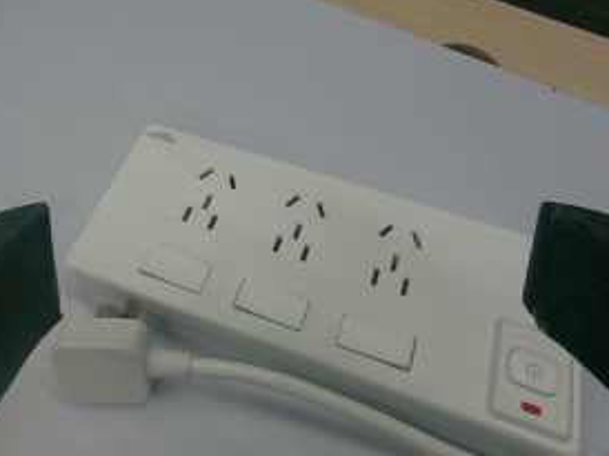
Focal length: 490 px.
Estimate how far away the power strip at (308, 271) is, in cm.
20.4
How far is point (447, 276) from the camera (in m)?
0.204
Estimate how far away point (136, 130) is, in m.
0.285
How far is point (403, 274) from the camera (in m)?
0.206
